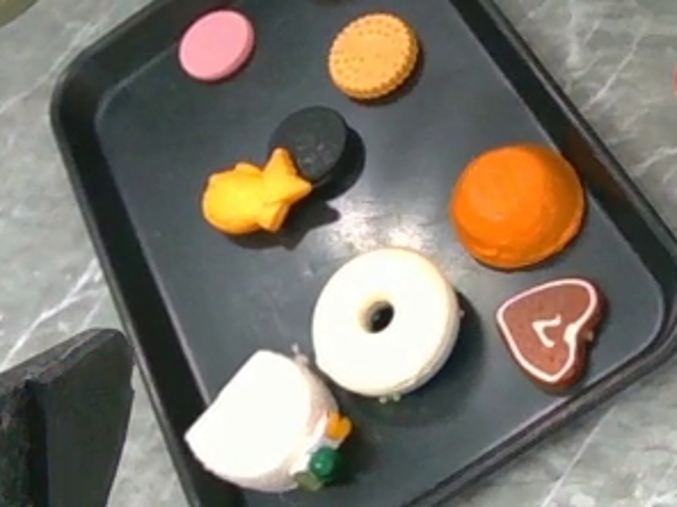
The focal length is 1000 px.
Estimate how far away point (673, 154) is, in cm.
45.4
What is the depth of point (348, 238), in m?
0.494
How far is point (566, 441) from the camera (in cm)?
41.9
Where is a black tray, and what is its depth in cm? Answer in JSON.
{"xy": [213, 293], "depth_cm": 50.7}
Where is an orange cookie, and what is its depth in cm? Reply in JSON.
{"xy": [373, 49], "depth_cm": 52.0}
